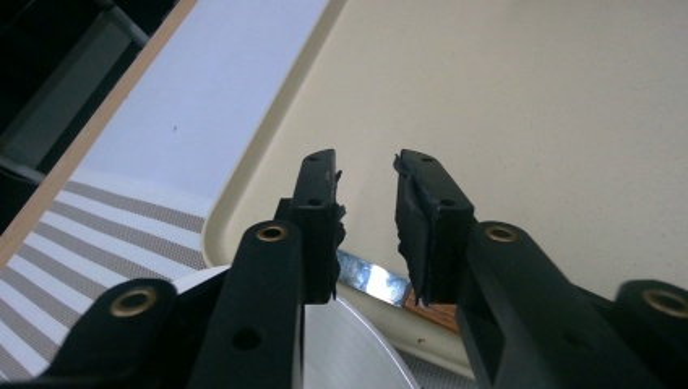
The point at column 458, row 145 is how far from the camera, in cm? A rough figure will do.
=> approximately 19 centimeters
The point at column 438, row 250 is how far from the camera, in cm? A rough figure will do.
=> approximately 8 centimeters
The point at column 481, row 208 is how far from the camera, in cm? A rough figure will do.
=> approximately 17 centimeters
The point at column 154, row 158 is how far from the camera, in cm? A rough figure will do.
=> approximately 31 centimeters
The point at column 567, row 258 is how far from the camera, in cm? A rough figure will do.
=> approximately 15 centimeters
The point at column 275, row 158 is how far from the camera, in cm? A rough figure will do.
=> approximately 24 centimeters
